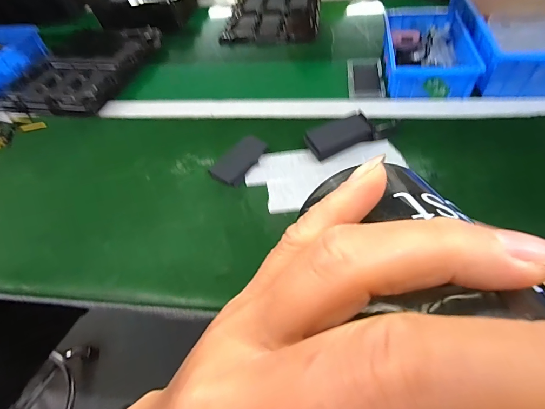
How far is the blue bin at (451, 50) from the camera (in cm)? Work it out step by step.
Edges: (381, 62), (484, 63)
True size ~ 18.1 cm
Apparent size = sqrt((484 - 381)**2 + (63 - 62)**2) = 103 px
Focal length ~ 320 px
Depth = focal length * true size / apparent size = 320 * 18.1 / 103 = 56.2 cm
